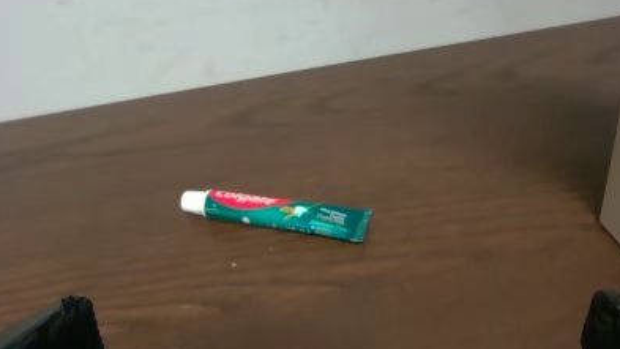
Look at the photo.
3D distance between point x=470, y=120 and point x=245, y=225 - 23.0 centimetres.
camera range to point x=81, y=226 - 42.7 centimetres.
point x=197, y=7 depth beyond point x=559, y=253 - 23.9 centimetres.
point x=209, y=213 camera range - 39.6 centimetres.
point x=470, y=120 distance to camera - 47.0 centimetres.
point x=81, y=226 ↔ point x=559, y=253 distance - 36.1 centimetres.
point x=46, y=285 range from camera - 37.7 centimetres.
lens-to-point x=245, y=225 distance - 39.7 centimetres.
